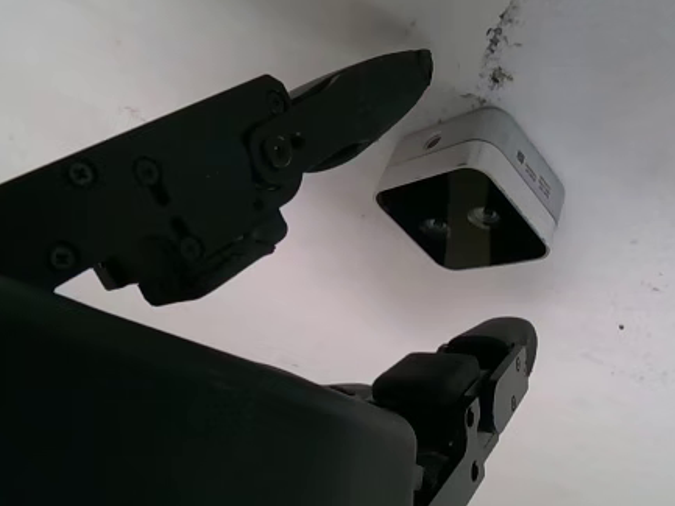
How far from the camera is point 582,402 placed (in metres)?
0.283

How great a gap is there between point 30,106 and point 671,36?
242 millimetres

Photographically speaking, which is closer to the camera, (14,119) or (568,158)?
(568,158)

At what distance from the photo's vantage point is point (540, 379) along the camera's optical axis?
280mm

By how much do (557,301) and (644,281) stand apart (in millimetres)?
36

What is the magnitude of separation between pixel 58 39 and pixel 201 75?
58mm

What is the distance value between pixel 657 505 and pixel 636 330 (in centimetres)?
20.3

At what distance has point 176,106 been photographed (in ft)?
0.734

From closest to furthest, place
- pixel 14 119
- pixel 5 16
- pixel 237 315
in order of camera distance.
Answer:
pixel 5 16
pixel 14 119
pixel 237 315

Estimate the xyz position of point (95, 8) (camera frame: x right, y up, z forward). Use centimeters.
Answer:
(-7.6, 7.8, 19.9)

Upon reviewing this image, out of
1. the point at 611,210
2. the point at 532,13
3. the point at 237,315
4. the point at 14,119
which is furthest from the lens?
the point at 237,315

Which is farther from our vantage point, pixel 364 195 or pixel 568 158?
pixel 364 195

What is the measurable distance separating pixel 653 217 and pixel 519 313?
0.080 m

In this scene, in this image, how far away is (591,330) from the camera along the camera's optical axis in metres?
0.231

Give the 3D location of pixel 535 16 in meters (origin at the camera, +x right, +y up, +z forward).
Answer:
(0.045, 0.054, 0.138)

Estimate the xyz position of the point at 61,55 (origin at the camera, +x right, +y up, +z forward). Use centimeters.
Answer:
(-9.9, 7.1, 22.6)

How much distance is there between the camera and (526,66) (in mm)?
149

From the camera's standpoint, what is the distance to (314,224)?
24.9cm

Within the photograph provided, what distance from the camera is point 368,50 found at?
0.546 feet

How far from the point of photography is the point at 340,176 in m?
0.216

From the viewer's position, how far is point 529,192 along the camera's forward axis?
163mm

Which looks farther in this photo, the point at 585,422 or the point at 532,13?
the point at 585,422

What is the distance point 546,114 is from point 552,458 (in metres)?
0.265
